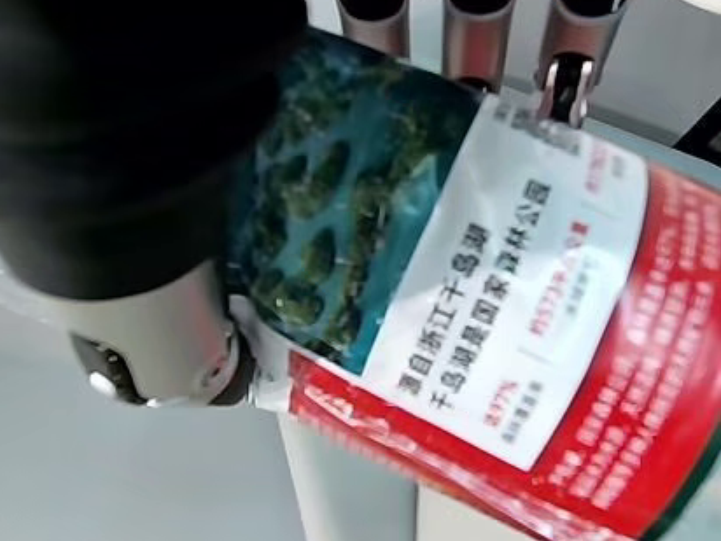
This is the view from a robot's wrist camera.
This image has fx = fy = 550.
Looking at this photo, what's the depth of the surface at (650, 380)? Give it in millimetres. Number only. 78
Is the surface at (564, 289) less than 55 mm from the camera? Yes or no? No.
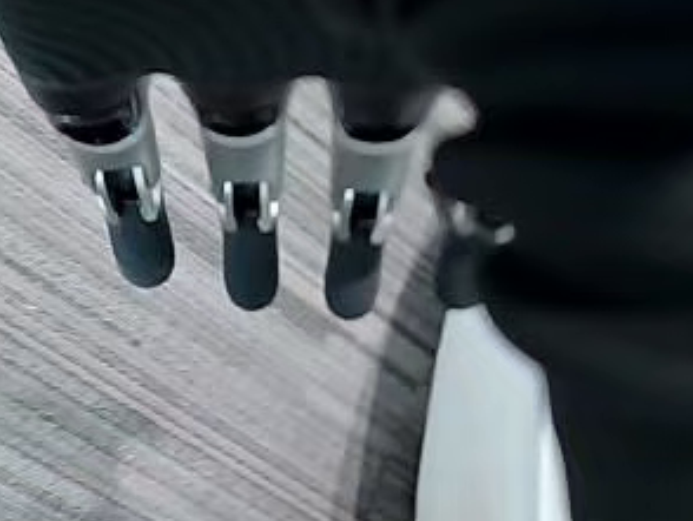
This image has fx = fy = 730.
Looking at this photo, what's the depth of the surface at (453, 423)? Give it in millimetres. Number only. 648
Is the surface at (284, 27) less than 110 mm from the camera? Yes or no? Yes.
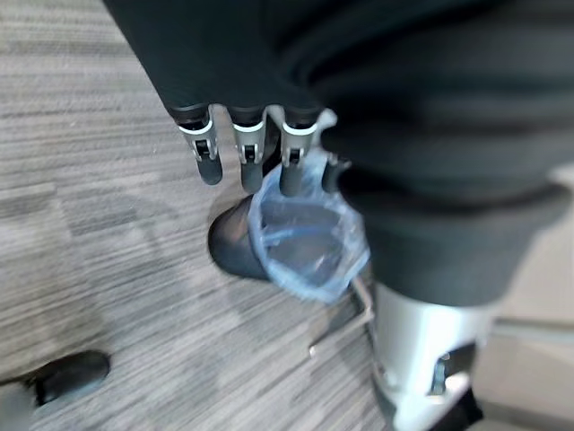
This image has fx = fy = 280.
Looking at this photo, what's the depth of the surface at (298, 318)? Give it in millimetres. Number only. 718
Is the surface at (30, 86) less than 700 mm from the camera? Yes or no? Yes.
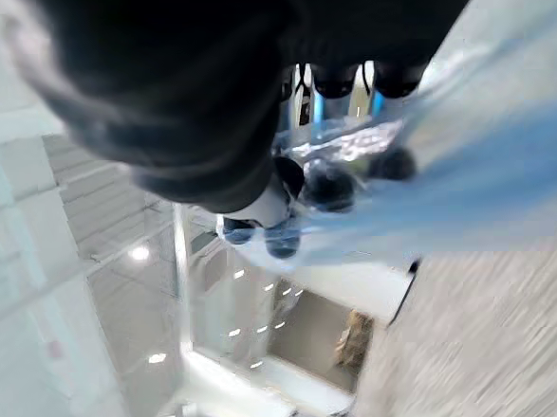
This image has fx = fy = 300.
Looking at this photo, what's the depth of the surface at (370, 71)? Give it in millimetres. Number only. 105
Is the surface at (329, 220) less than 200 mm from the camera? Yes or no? Yes.
